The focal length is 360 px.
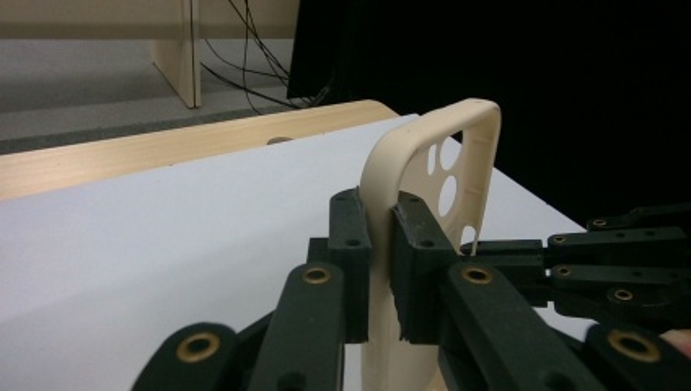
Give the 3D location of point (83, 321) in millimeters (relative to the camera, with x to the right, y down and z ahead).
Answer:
(-173, 83, 232)

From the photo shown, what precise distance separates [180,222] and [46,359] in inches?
5.15

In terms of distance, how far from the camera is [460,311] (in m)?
0.06

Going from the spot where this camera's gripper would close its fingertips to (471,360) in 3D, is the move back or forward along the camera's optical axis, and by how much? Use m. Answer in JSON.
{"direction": "back", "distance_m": 0.047}

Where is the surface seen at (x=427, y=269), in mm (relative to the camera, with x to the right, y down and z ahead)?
(18, 16, 77)

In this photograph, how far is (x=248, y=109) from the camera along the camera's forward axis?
180.2 cm

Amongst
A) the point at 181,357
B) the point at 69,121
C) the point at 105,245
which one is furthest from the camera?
the point at 69,121

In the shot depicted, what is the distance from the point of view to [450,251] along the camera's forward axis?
3.01 inches

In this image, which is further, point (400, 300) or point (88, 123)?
point (88, 123)

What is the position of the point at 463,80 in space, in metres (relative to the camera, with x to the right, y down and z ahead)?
(0.376, -0.365, 1.117)

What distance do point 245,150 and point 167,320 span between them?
0.22 meters

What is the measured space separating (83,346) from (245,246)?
128 millimetres

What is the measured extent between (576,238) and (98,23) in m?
1.64

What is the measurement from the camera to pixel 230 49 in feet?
7.32

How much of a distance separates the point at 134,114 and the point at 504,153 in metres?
1.52

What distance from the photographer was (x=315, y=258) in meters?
0.09

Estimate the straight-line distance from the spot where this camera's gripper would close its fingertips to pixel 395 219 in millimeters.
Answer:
20

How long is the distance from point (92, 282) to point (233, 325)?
0.352 ft

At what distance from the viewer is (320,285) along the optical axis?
0.224 feet

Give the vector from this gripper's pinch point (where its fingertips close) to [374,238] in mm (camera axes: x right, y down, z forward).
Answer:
(-1, 5, -12)

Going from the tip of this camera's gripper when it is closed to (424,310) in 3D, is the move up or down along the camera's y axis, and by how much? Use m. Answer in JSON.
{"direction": "down", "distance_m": 0.018}

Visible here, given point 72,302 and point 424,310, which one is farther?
point 72,302

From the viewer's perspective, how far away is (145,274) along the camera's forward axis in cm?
26.8

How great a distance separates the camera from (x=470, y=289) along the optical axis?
0.07 m

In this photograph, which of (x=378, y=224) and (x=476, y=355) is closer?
(x=476, y=355)

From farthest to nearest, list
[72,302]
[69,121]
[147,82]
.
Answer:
[147,82], [69,121], [72,302]

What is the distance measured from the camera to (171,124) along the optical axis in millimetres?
1566
